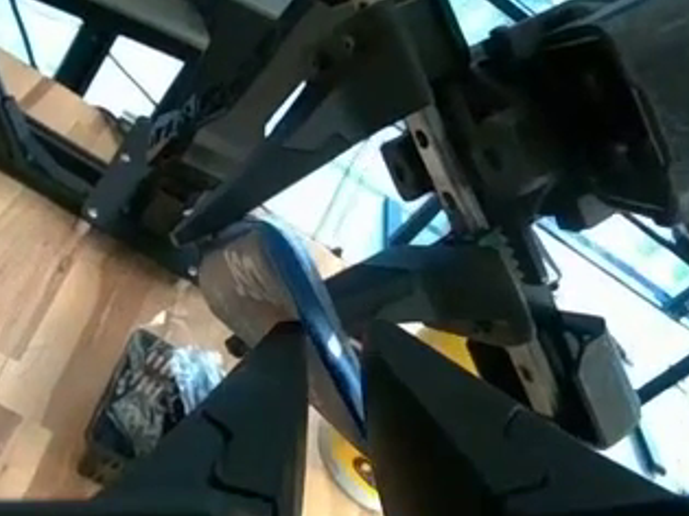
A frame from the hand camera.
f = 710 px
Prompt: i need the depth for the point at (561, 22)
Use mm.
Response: About 200 mm

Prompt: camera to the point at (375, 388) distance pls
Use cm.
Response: About 9.6 cm

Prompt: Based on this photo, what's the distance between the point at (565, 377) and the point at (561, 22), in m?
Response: About 0.100 m

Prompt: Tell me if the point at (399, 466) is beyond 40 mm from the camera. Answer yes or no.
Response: Yes

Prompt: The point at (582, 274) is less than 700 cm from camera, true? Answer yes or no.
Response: Yes

